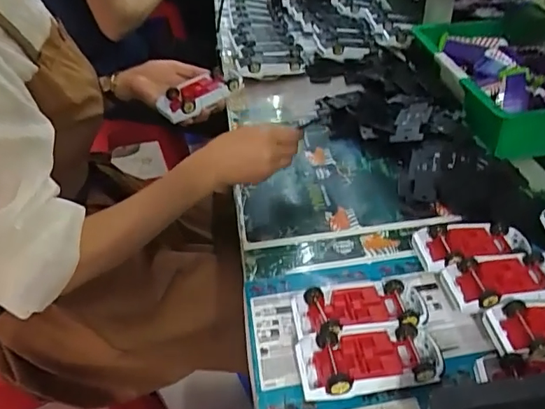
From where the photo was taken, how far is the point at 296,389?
0.44 m

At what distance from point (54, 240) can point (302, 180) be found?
32.6 centimetres

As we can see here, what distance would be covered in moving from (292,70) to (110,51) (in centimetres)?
45.8

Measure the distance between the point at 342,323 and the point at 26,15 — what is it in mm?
469

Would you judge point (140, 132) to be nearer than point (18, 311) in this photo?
No

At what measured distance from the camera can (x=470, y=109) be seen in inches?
28.81

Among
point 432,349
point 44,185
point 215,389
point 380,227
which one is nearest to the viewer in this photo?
point 432,349

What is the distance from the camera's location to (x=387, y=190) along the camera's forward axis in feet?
2.13

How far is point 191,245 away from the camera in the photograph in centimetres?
90.9

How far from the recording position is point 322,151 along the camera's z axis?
2.422 feet

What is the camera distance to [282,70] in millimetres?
931

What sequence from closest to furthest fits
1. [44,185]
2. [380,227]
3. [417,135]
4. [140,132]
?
[44,185], [380,227], [417,135], [140,132]

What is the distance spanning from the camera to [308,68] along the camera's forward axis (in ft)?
3.14

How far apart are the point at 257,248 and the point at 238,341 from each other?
224mm

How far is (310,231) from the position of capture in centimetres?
60.6

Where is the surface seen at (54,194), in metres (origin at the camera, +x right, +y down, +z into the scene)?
(-0.225, -0.010, 0.522)

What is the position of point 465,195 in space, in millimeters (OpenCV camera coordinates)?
(249, -12, 611)

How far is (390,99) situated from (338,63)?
0.20 meters

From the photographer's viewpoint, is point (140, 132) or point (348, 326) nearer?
point (348, 326)

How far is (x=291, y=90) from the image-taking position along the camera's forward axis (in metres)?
0.93

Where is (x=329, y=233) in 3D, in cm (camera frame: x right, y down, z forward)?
(7.1, 3.6, 59.4)

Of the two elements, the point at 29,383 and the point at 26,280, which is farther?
the point at 29,383

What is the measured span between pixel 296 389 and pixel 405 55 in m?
0.78
